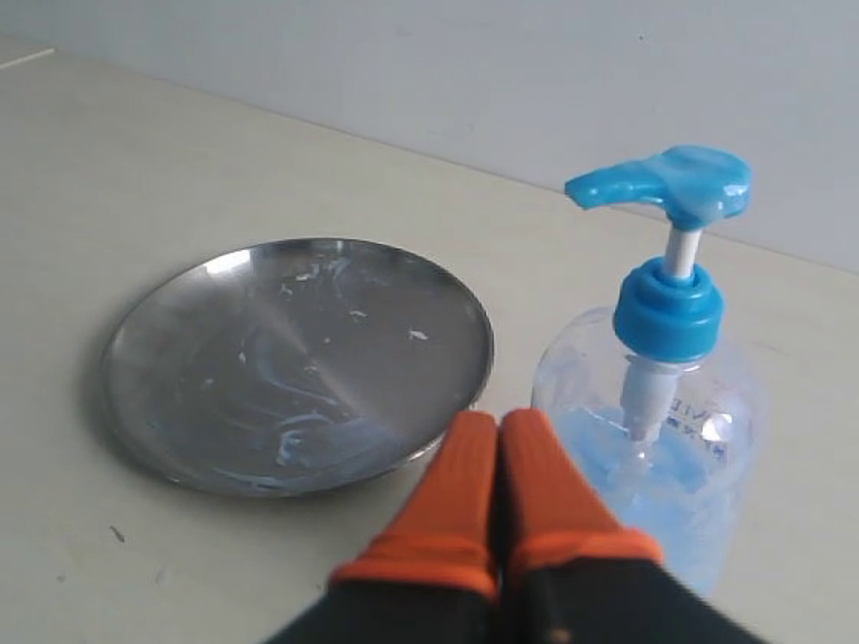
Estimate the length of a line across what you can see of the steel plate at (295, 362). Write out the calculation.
Real size: about 25.6 cm
Edge pixels: (103, 384), (493, 351)
Apparent size = sqrt((493 - 103)^2 + (384 - 351)^2) = 391 px
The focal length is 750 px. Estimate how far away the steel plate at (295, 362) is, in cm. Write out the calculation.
Depth = focal length * real size / apparent size = 750 * 25.6 / 391 = 49.1 cm
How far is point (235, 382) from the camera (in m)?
0.51
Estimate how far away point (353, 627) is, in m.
0.07
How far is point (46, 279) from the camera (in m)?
0.59
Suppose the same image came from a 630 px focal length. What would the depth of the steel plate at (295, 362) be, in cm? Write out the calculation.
Depth = focal length * real size / apparent size = 630 * 25.6 / 391 = 41.2 cm
